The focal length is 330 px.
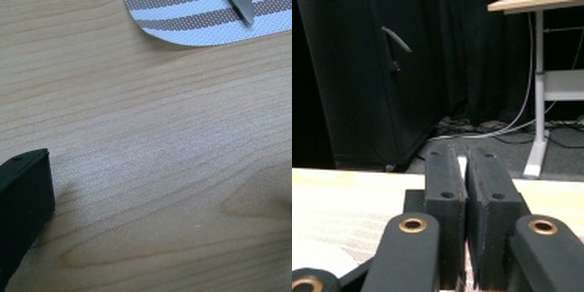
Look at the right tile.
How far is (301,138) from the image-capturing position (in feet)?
4.697

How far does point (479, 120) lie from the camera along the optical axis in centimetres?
200.9

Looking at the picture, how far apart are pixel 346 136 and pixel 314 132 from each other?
155mm

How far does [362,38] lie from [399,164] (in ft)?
1.976

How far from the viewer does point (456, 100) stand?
205.2cm

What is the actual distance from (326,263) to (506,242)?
22.8cm

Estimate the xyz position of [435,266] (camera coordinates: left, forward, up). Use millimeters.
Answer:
(1, 58, -21)

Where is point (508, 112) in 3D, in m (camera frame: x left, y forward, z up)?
(-0.405, 1.929, 0.193)

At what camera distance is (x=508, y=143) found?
1777 millimetres

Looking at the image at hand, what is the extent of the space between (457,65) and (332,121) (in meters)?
0.866

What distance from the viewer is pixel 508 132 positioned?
1.882m

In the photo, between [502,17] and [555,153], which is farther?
[502,17]

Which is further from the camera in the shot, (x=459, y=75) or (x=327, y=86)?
(x=459, y=75)

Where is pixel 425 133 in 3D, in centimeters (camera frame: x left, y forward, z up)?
(6.8, 184.0, 6.7)

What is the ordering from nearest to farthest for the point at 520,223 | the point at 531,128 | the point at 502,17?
1. the point at 520,223
2. the point at 502,17
3. the point at 531,128

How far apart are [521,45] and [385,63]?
75.1cm

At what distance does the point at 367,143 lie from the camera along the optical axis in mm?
1591

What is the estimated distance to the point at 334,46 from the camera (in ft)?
4.546

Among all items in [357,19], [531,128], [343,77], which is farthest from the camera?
[531,128]

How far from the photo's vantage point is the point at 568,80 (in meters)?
1.541

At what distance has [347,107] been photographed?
149.5cm

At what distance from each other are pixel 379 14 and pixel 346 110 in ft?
1.436

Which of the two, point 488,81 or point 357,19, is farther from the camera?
point 488,81
